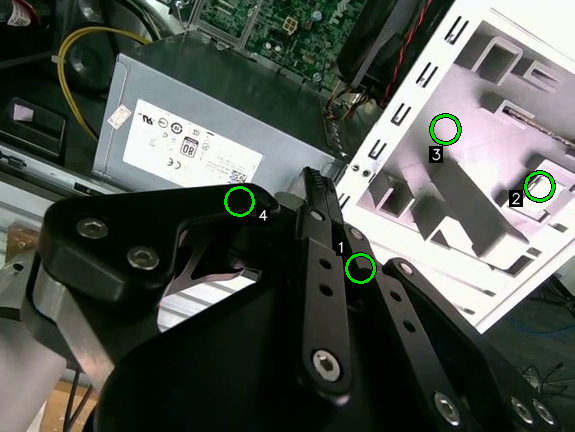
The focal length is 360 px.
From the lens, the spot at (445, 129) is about 0.357 m away.
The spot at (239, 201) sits 0.111 m from the camera.
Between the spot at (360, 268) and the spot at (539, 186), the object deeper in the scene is the spot at (539, 186).
